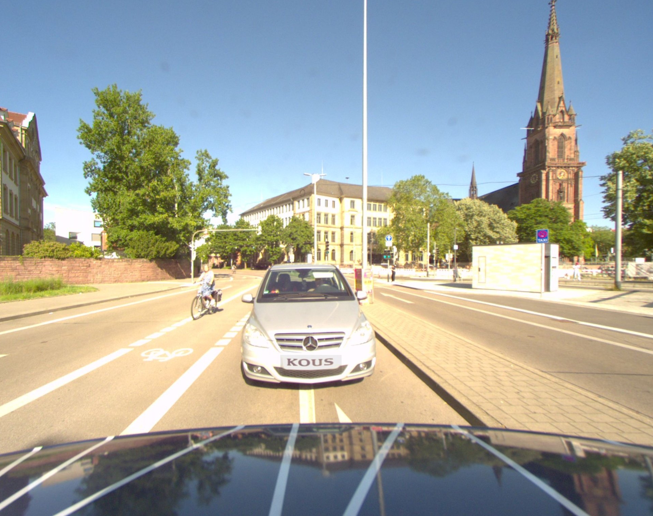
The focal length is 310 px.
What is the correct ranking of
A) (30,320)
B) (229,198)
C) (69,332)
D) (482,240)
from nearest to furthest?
1. (69,332)
2. (30,320)
3. (229,198)
4. (482,240)

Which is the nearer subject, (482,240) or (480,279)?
(480,279)

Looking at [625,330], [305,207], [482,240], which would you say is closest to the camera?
[625,330]

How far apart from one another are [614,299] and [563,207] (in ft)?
268

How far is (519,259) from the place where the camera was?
755 inches

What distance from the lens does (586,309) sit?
12549 mm

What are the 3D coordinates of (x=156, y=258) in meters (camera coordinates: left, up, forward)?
(17.66, -0.04, 30.25)

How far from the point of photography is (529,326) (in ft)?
29.9

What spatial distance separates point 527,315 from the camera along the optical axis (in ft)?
37.0

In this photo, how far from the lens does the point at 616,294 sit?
60.6 ft

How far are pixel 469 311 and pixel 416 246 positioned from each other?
67.4m

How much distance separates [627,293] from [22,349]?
1048 inches

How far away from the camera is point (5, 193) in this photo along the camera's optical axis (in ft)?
98.6

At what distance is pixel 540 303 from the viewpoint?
47.0 feet

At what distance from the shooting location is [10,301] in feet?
39.8

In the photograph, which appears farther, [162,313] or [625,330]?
[162,313]

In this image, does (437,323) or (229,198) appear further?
(229,198)

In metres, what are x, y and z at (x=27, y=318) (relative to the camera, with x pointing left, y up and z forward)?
(10.36, -2.08, 9.60)

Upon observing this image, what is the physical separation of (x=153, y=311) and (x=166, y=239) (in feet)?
71.9

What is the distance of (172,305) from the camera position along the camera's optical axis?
44.1ft

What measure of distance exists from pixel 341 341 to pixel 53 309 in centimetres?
1343

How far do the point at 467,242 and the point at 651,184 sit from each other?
101 ft

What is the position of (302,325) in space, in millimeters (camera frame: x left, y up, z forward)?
(332, -864, 3899)
